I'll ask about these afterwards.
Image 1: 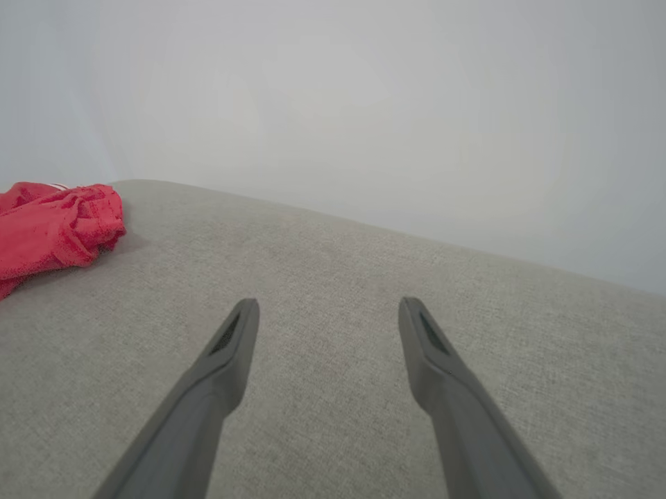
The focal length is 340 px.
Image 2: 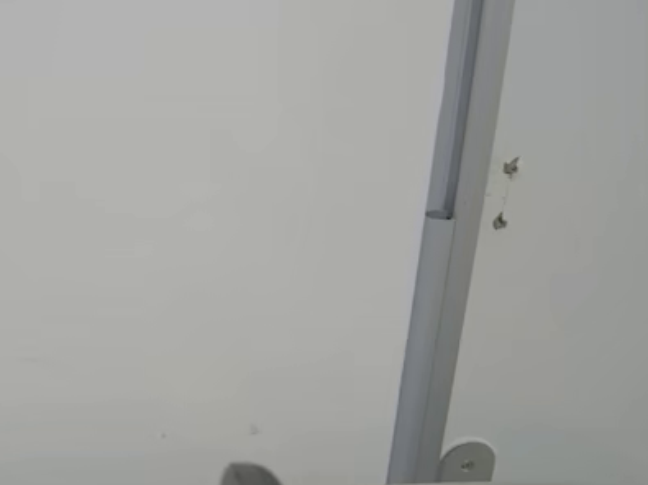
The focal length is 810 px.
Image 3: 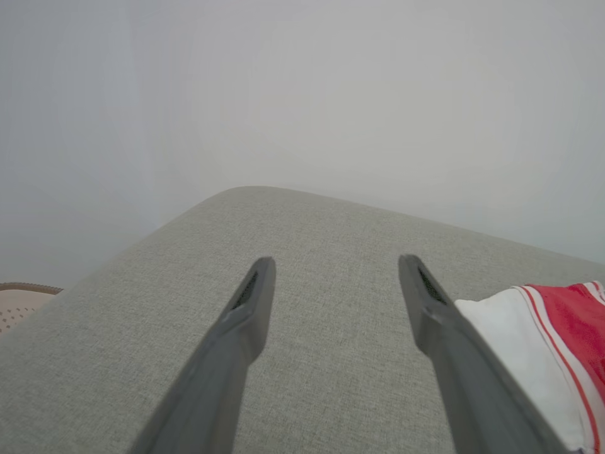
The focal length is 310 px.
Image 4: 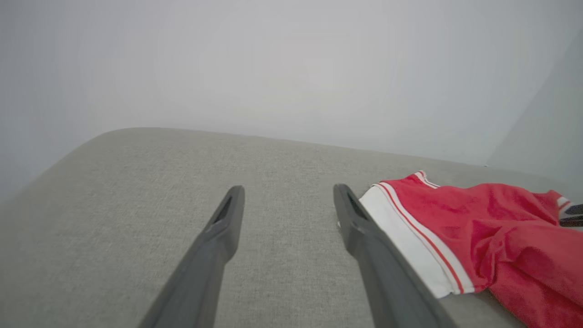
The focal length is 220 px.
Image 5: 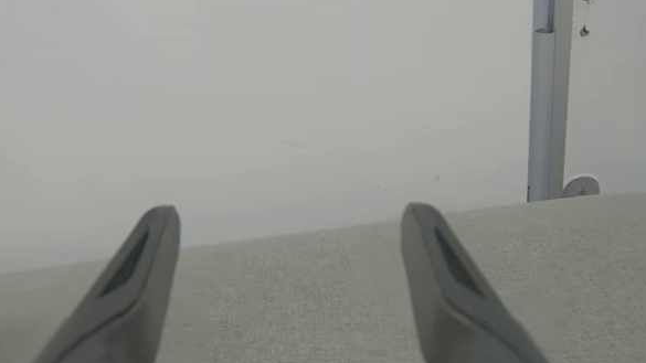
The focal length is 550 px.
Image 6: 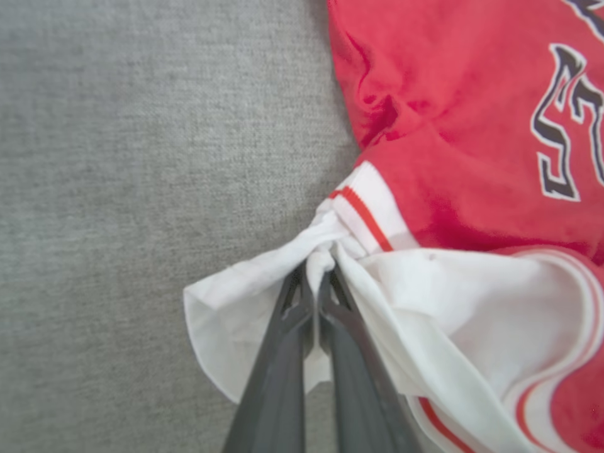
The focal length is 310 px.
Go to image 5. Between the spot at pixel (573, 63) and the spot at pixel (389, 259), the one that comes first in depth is the spot at pixel (389, 259).
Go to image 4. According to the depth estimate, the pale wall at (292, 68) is 19 inches from the camera.
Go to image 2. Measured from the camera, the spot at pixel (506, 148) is 26 inches away.
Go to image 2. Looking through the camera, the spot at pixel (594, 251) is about 28 inches away.
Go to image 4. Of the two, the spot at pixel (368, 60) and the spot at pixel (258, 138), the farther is the spot at pixel (368, 60).
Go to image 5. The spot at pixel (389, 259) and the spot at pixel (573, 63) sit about 15 inches from each other.
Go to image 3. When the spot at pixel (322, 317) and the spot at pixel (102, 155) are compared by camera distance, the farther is the spot at pixel (102, 155).
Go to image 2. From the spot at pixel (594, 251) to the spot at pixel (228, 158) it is 12 inches.
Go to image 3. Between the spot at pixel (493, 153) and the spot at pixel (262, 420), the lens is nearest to the spot at pixel (262, 420).
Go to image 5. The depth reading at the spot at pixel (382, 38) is 21 inches.
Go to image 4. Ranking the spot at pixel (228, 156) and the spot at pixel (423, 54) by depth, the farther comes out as the spot at pixel (423, 54).
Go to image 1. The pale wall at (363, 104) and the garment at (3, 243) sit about 15 inches from each other.
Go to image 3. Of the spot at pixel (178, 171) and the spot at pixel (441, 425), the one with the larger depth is the spot at pixel (178, 171).
